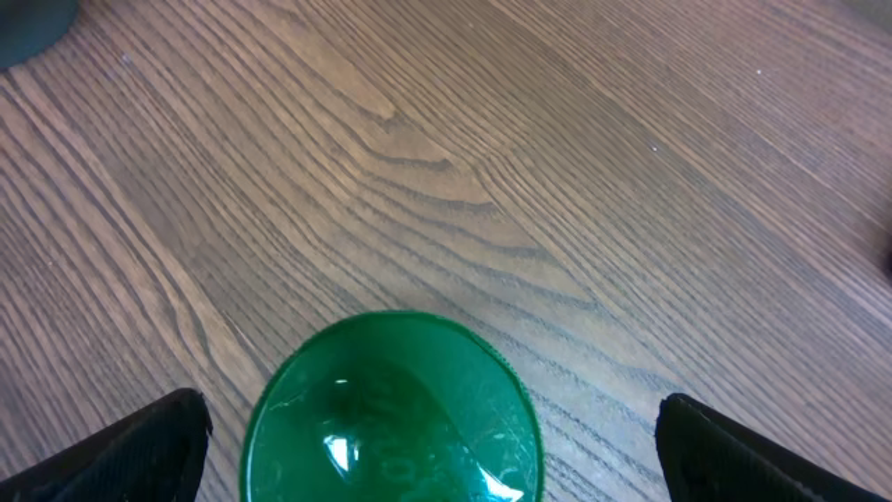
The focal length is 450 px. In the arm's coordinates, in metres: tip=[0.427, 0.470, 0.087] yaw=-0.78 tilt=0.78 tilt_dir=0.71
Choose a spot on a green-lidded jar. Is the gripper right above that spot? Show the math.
Green-lidded jar: at (395, 416)
Spot straight below the gripper: (439, 415)
Error right in the picture ≈ -0.010 m
Error up in the picture ≈ -0.001 m
Picture right, in the arm's axes = (cos(yaw), sin(yaw)) = (cos(-0.78), sin(-0.78)) = (0.711, -0.703)
Picture up, in the arm's axes = (-sin(yaw), cos(yaw)) = (0.703, 0.711)
Move = error right × picture right + error up × picture up = -0.010 × (0.711, -0.703) + (-0.001) × (0.703, 0.711) = (-0.008, 0.006) m
Target = tip + move = (0.427, 0.470) + (-0.008, 0.006) = (0.419, 0.476) m
Distance to move = √((-0.008)² + 0.006²) = 0.010 m
Lined up (within 0.02 m)? 0.010 < 0.02, so yes
